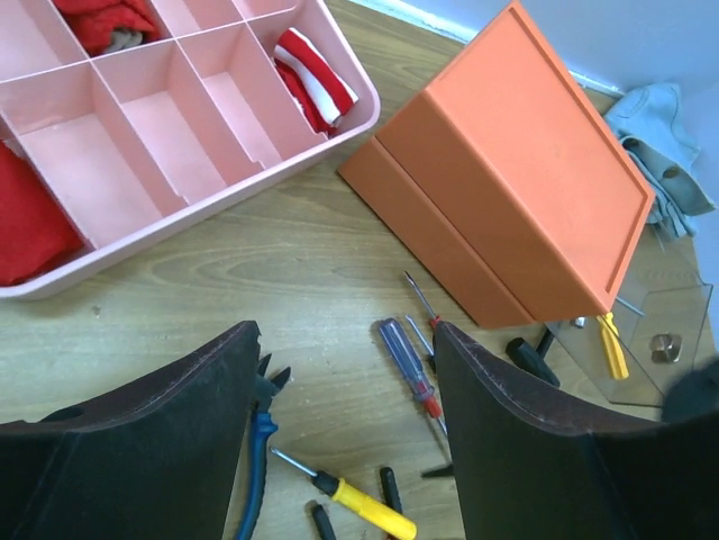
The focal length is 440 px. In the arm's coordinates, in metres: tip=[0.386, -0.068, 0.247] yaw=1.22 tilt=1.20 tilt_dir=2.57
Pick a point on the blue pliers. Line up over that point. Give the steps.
Blue pliers: at (267, 388)
Where the gripper would land: (212, 367)
Gap right in the picture ~ 0.040 m
Gap up in the picture ~ -0.016 m
Picture right, in the arm's axes = (cos(yaw), sin(yaw)) = (cos(1.22), sin(1.22)) = (0.344, 0.939)
Picture up, in the arm's axes = (-sin(yaw), cos(yaw)) = (-0.939, 0.344)
Move = gap right * picture right + gap up * picture up = 0.040 * (0.344, 0.939) + (-0.016) * (-0.939, 0.344) = (0.029, 0.032) m
Goal = tip + move = (0.386, -0.068) + (0.029, 0.032) = (0.415, -0.036) m
Distance to move = sqrt(0.029**2 + 0.032**2) = 0.043 m
Lined up to begin with (within 0.02 m)? 0.043 >= 0.02, so no
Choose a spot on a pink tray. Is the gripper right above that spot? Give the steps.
Pink tray: at (138, 109)
Where the gripper would land: (212, 367)
Gap right in the picture ~ -0.077 m
Gap up in the picture ~ 0.199 m
Picture right, in the arm's axes = (cos(yaw), sin(yaw)) = (cos(1.22), sin(1.22)) = (0.344, 0.939)
Picture up, in the arm's axes = (-sin(yaw), cos(yaw)) = (-0.939, 0.344)
Move = gap right * picture right + gap up * picture up = -0.077 * (0.344, 0.939) + 0.199 * (-0.939, 0.344) = (-0.213, -0.004) m
Goal = tip + move = (0.386, -0.068) + (-0.213, -0.004) = (0.173, -0.072) m
Distance to move = sqrt((-0.213)**2 + (-0.004)**2) = 0.213 m
Lined up (within 0.02 m)? 0.213 >= 0.02, so no
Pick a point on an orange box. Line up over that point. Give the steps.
Orange box: at (502, 179)
Where the gripper would land: (212, 367)
Gap right in the picture ~ 0.166 m
Gap up in the picture ~ 0.132 m
Picture right, in the arm's axes = (cos(yaw), sin(yaw)) = (cos(1.22), sin(1.22)) = (0.344, 0.939)
Picture up, in the arm's axes = (-sin(yaw), cos(yaw)) = (-0.939, 0.344)
Move = gap right * picture right + gap up * picture up = 0.166 * (0.344, 0.939) + 0.132 * (-0.939, 0.344) = (-0.067, 0.201) m
Goal = tip + move = (0.386, -0.068) + (-0.067, 0.201) = (0.319, 0.133) m
Distance to move = sqrt((-0.067)**2 + 0.201**2) = 0.212 m
Lined up to begin with (within 0.02 m)? 0.212 >= 0.02, so no
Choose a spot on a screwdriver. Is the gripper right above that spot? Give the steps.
Screwdriver: at (348, 495)
Where the gripper would land: (212, 367)
Gap right in the picture ~ 0.112 m
Gap up in the picture ~ -0.100 m
Picture right, in the arm's axes = (cos(yaw), sin(yaw)) = (cos(1.22), sin(1.22)) = (0.344, 0.939)
Picture up, in the arm's axes = (-sin(yaw), cos(yaw)) = (-0.939, 0.344)
Move = gap right * picture right + gap up * picture up = 0.112 * (0.344, 0.939) + (-0.100) * (-0.939, 0.344) = (0.132, 0.071) m
Goal = tip + move = (0.386, -0.068) + (0.132, 0.071) = (0.518, 0.003) m
Distance to move = sqrt(0.132**2 + 0.071**2) = 0.150 m
Lined up (within 0.02 m)? 0.150 >= 0.02, so no
